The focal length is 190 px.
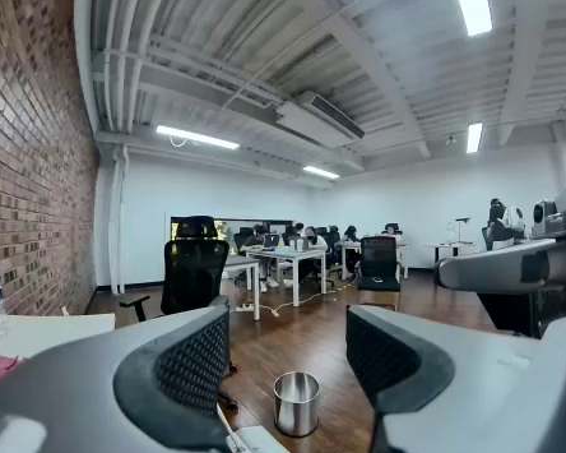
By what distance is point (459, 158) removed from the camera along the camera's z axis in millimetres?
3203

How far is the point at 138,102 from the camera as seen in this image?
2119 mm

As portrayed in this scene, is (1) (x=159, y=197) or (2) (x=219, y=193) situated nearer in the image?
(1) (x=159, y=197)

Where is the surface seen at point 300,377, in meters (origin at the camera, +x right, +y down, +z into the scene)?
(0.096, 0.879, 0.969)

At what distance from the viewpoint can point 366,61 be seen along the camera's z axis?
1.409 m

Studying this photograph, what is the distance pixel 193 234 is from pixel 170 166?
2.684m

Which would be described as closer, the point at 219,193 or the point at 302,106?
the point at 302,106

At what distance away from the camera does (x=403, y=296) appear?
2632mm

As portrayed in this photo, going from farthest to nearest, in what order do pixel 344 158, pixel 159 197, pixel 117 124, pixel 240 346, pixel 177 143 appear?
pixel 344 158
pixel 159 197
pixel 177 143
pixel 117 124
pixel 240 346

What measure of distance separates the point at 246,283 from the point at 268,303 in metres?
1.038

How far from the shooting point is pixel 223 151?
11.496ft

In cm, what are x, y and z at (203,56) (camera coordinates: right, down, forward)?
(-81.5, -169.3, 145.6)

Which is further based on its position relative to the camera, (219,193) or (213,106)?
(219,193)

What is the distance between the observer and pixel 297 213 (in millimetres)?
5781

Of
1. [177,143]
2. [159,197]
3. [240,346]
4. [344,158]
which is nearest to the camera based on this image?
[240,346]

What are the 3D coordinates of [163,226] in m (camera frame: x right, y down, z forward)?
(-2.234, 0.019, 3.301)

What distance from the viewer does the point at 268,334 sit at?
1.872 meters

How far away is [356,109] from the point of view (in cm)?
261.2

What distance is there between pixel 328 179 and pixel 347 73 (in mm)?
3749

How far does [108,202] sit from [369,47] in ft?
14.098

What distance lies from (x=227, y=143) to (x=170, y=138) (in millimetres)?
1142

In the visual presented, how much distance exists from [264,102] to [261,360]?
2762mm

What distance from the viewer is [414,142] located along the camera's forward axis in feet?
10.011
